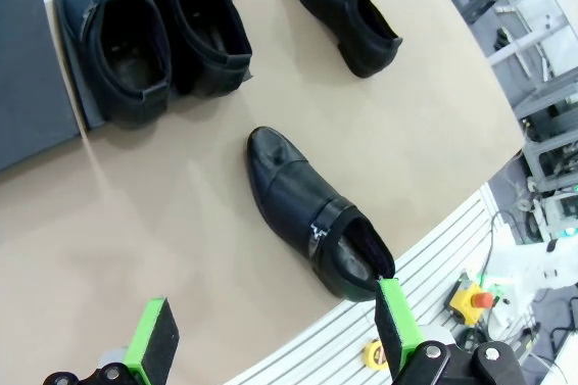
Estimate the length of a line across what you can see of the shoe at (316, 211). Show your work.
Real size ~ 9.4 cm
Edge pixels: (285, 241), (337, 192)
Size in pixels = sqrt((337 - 285)**2 + (241 - 192)**2) = 71 px
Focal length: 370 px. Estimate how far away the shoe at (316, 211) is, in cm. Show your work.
Distance from the camera = focal length * real size / size in pixels = 370 * 9.4 / 71 = 49.0 cm
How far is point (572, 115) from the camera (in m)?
2.009
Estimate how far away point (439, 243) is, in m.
0.788
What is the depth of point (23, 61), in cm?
33.1
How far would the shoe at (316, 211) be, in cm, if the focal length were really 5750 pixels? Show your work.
Distance from the camera = focal length * real size / size in pixels = 5750 * 9.4 / 71 = 761.3 cm
